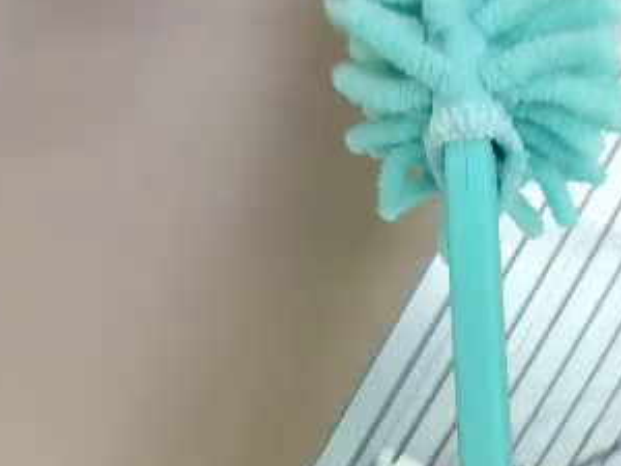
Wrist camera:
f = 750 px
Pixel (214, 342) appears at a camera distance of 41.4 cm.
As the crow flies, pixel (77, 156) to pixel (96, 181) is 1.7 cm.
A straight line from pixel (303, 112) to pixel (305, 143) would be 1.7 cm long.
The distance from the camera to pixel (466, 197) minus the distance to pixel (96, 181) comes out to -25.8 cm.
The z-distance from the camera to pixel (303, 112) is 40.2 cm.
